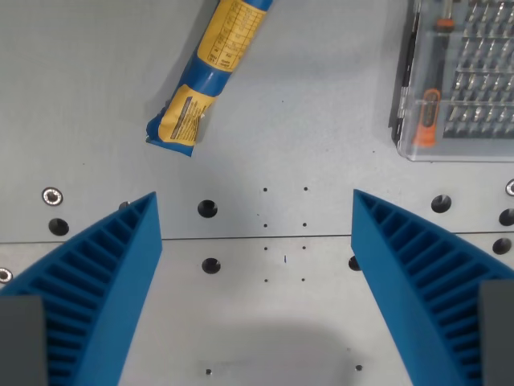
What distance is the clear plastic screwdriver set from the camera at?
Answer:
About 0.387 metres
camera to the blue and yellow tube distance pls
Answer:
About 0.339 metres
